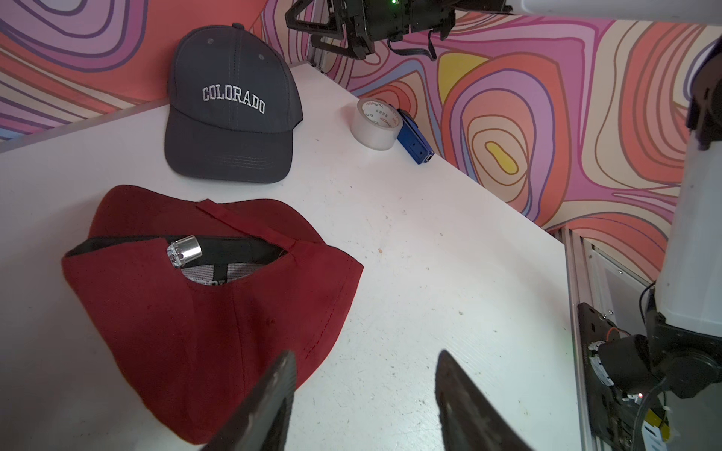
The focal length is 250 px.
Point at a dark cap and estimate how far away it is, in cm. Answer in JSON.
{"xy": [237, 113], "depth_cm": 37.2}
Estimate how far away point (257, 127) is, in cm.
37.8
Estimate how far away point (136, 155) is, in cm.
31.8
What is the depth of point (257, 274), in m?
0.231
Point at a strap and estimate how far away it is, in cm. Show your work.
Location: (246, 226)
Opposite edges: (197, 203), (292, 245)
Size in pixels = √((292 − 197)² + (245 − 203)²) = 104 px
Real size ≈ 11.0 cm
Distance from the camera = focal length × real size / size in pixels = 250 × 11.0 / 104 = 26.4 cm
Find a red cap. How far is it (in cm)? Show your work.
Location: (194, 339)
Opposite edges: (97, 209), (305, 379)
Size in pixels = √((305 − 97)² + (379 − 209)²) = 269 px
Real size ≈ 21.5 cm
Distance from the camera = focal length × real size / size in pixels = 250 × 21.5 / 269 = 20.0 cm
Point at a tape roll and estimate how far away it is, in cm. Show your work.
Location: (369, 135)
Opposite edges: (353, 117), (399, 132)
Size in pixels = √((399 − 353)² + (132 − 117)²) = 48 px
Real size ≈ 9.2 cm
Distance from the camera = focal length × real size / size in pixels = 250 × 9.2 / 48 = 47.9 cm
